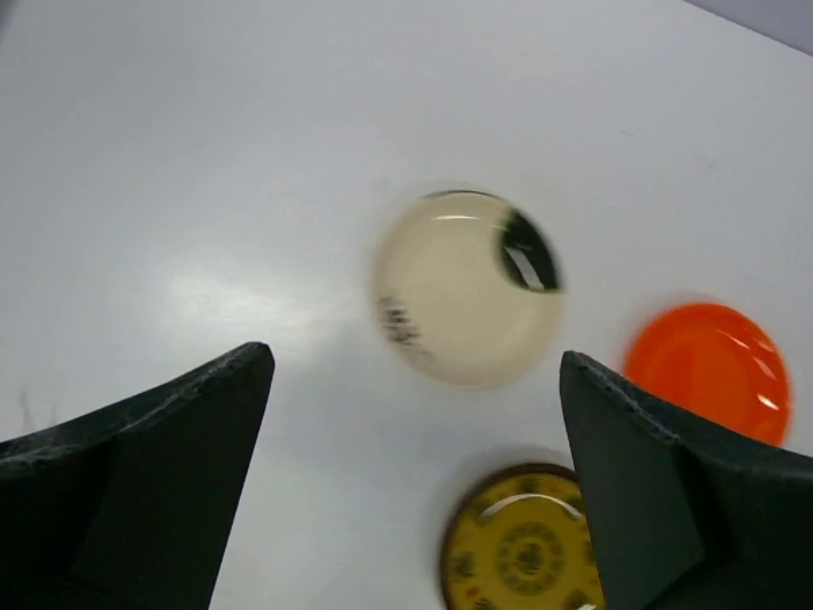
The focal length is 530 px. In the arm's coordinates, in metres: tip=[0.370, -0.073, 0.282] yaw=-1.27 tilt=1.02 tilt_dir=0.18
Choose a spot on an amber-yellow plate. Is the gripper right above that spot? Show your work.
Amber-yellow plate: pixel (516, 556)
Where the gripper would land: (356, 362)
Error right in the picture ≈ 0.127 m
Error up in the picture ≈ -0.147 m
Picture right, in the arm's axes = (cos(yaw), sin(yaw)) = (cos(-1.27), sin(-1.27)) = (0.296, -0.955)
Picture up, in the arm's axes = (-sin(yaw), cos(yaw)) = (0.955, 0.296)
Move = error right × picture right + error up × picture up = 0.127 × (0.296, -0.955) + (-0.147) × (0.955, 0.296) = (-0.103, -0.165) m
Goal = tip + move = (0.370, -0.073) + (-0.103, -0.165) = (0.267, -0.238) m
Distance to move = √((-0.103)² + (-0.165)²) = 0.195 m
Lined up (within 0.02 m)? 0.195 ≥ 0.02, so no
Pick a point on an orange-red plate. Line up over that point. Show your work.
Orange-red plate: pixel (702, 357)
Where the gripper would land: (356, 362)
Error right in the picture ≈ 0.294 m
Error up in the picture ≈ 0.008 m
Picture right, in the arm's axes = (cos(yaw), sin(yaw)) = (cos(-1.27), sin(-1.27)) = (0.296, -0.955)
Picture up, in the arm's axes = (-sin(yaw), cos(yaw)) = (0.955, 0.296)
Move = error right × picture right + error up × picture up = 0.294 × (0.296, -0.955) + 0.008 × (0.955, 0.296) = (0.095, -0.278) m
Goal = tip + move = (0.370, -0.073) + (0.095, -0.278) = (0.465, -0.351) m
Distance to move = √(0.095² + (-0.278)²) = 0.294 m
Lined up already (within 0.02 m)? 0.294 ≥ 0.02, so no
